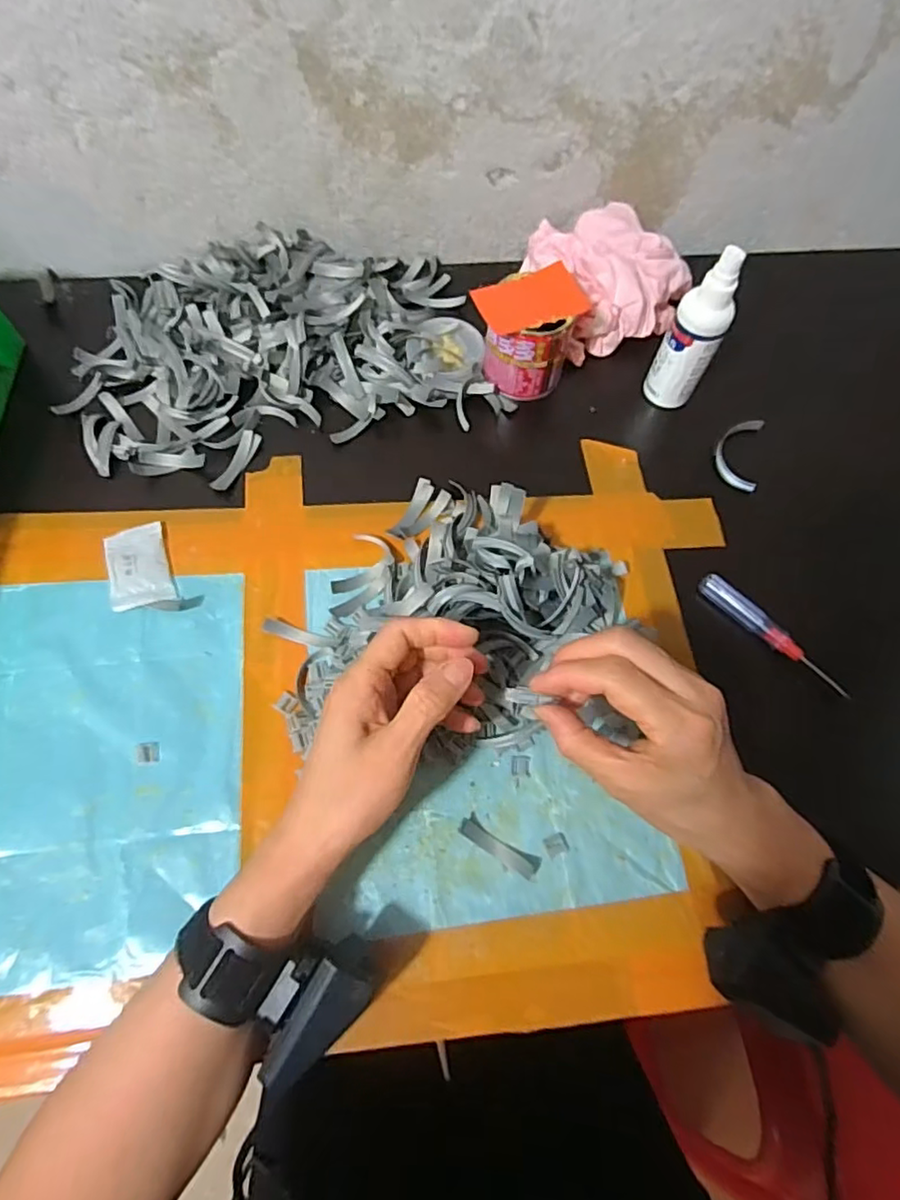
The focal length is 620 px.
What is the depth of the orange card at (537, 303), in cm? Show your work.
Opposite edges: (481, 317), (580, 286)
Physical size ≈ 7.7 cm
Size in the image = √((580 − 481)² + (317 − 286)²) = 104 px
Depth = focal length × physical size ÷ size in the image = 620 × 7.7 ÷ 104 = 45.9 cm
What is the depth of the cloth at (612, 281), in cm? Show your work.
Opposite edges: (542, 220), (615, 351)
Physical size ≈ 12.9 cm
Size in the image = √((615 − 542)² + (351 − 220)²) = 150 px
Depth = focal length × physical size ÷ size in the image = 620 × 12.9 ÷ 150 = 53.3 cm
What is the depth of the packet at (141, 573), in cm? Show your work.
Opposite edges: (144, 524), (165, 608)
Physical size ≈ 6.0 cm
Size in the image = √((165 − 144)² + (608 − 524)²) = 87 px
Depth = focal length × physical size ÷ size in the image = 620 × 6.0 ÷ 87 = 42.8 cm
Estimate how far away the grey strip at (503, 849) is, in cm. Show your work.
Opposite edges: (461, 821), (536, 873)
Physical size ≈ 5.4 cm
Size in the image = √((536 − 461)² + (873 − 821)²) = 91 px
Depth = focal length × physical size ÷ size in the image = 620 × 5.4 ÷ 91 = 36.8 cm
